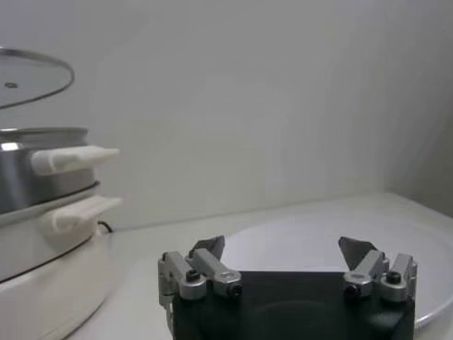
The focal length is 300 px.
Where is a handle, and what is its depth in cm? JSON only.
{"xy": [56, 161], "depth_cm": 28.8}
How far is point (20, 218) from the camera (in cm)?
27.2
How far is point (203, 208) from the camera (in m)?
0.71
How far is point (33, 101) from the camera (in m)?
0.65
